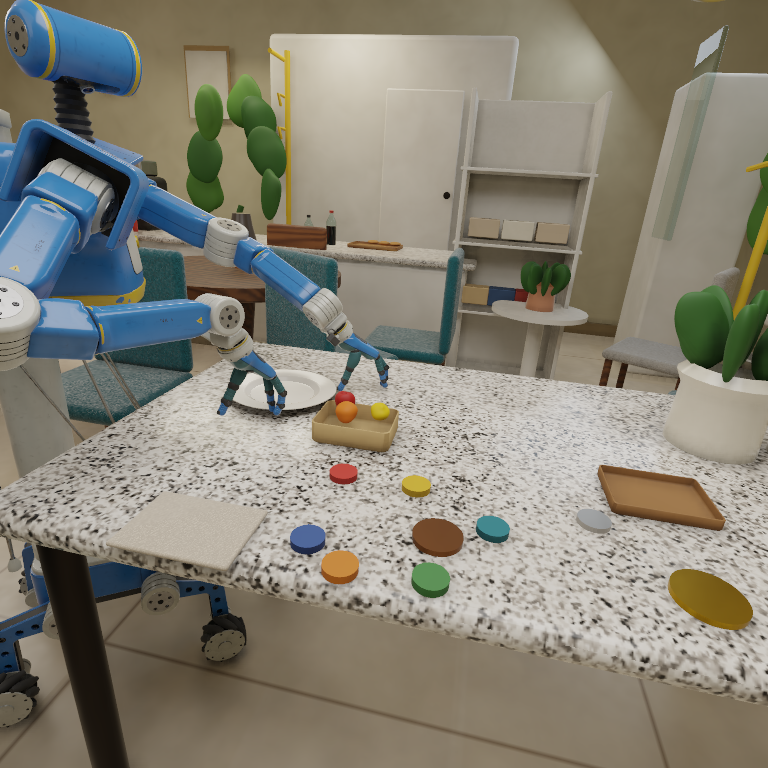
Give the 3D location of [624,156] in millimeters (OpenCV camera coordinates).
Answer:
(2230, -2109, 4468)

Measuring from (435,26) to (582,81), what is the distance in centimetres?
143.0

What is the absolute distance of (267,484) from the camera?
818 mm

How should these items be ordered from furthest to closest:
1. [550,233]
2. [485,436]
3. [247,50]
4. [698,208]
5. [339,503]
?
1. [247,50]
2. [698,208]
3. [550,233]
4. [485,436]
5. [339,503]

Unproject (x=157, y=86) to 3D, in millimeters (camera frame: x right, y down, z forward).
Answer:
(-2405, -3159, 5116)

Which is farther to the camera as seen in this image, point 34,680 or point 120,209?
point 34,680

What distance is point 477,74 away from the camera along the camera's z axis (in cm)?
389.7

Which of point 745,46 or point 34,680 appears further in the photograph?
point 745,46

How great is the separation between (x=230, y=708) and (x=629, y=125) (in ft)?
17.01

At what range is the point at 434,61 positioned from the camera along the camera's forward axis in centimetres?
392.7

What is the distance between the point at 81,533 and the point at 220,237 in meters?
0.73

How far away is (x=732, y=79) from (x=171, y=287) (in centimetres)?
368.9

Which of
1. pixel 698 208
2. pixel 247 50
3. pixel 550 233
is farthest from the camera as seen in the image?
pixel 247 50

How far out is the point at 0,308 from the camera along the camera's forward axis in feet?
1.95

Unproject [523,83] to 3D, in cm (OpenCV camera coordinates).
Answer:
(128.3, -276.5, 443.3)

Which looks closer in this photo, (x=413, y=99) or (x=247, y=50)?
(x=413, y=99)

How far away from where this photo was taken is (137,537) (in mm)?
666

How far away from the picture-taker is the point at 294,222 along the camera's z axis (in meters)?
4.62

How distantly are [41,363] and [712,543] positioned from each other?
131.6 centimetres

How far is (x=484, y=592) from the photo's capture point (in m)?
0.62

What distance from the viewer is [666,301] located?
3.66 meters

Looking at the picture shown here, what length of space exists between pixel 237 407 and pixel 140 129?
561.5 centimetres

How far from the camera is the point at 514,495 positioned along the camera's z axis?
32.82 inches
